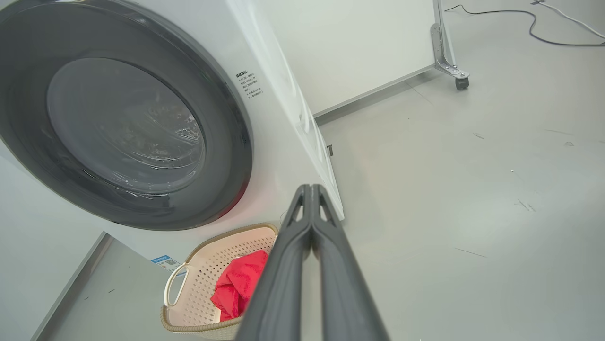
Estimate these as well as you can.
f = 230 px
I'd like to know which is nearer the camera: the door located at (x=227, y=141) or the spot at pixel (x=393, y=214). Answer in a sentence.
Answer:
It's the door located at (x=227, y=141).
What is the distance between the spot at pixel (x=333, y=132) and the door located at (x=227, y=141), measured point to point? In cm, please. Tell me briefly.
Answer:
~65.9 centimetres
Work out how far the spot at pixel (x=393, y=214) is from the spot at pixel (x=282, y=110). In cm, please. Tell me briefly.
Answer:
Straight line: 37.0 centimetres.
What's the camera depth reading for the spot at pixel (x=401, y=19)? In cm, please. Answer in a sentence.
Answer:
That's 80.5 centimetres.
Which sits further from the lens, the spot at pixel (x=282, y=110) or the spot at pixel (x=298, y=109)? Answer in a sentence.
Answer:
I'd go with the spot at pixel (x=298, y=109).
How far away from the viewer does the spot at pixel (x=333, y=132) sit? In cm, please. Tell me briefly.
Answer:
About 98.8 centimetres from the camera.
Need the closer of the spot at pixel (x=375, y=20) and the spot at pixel (x=479, y=31) to the camera. Answer in a sentence.
Answer:
That would be the spot at pixel (x=375, y=20).
